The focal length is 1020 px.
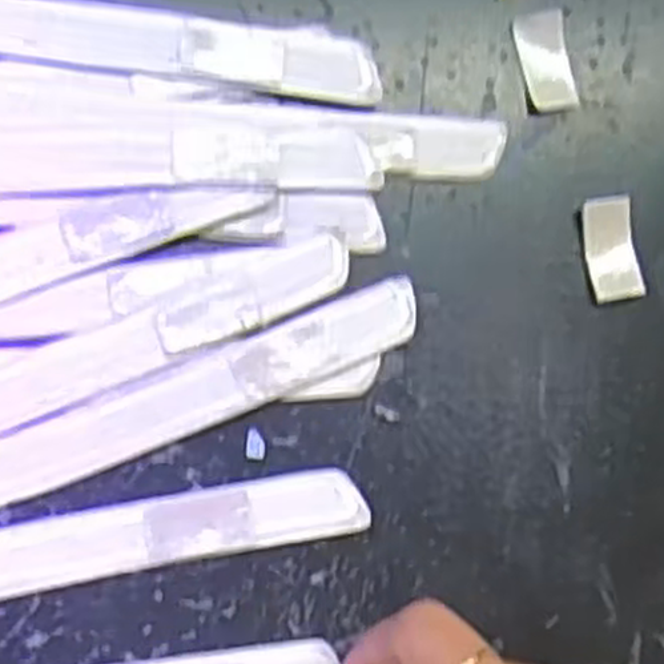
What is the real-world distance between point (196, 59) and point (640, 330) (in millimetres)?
158

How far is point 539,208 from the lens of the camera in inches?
12.59

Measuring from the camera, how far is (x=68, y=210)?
289mm

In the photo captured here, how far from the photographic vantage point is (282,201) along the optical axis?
0.302 meters

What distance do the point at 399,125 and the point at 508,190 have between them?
0.040 m

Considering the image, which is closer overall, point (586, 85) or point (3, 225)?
point (3, 225)

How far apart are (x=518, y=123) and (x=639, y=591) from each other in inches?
5.87

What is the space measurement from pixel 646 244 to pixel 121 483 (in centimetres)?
17.7

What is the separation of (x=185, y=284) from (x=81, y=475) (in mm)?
62

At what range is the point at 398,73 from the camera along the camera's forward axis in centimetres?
31.6

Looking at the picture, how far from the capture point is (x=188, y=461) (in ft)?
0.964

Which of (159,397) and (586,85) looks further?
(586,85)

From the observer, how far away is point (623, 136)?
326mm

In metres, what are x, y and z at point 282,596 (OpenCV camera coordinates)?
(-0.014, 0.077, 0.295)

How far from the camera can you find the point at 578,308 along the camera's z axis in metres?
0.318

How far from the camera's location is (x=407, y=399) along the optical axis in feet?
1.008

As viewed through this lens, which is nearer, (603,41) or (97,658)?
(97,658)

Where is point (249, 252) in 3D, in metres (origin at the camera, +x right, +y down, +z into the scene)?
(-0.024, -0.023, 0.299)

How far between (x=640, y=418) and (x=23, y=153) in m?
0.200

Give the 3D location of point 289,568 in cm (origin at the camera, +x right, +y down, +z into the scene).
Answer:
(-1.2, 6.9, 29.6)

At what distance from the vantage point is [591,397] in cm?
31.6
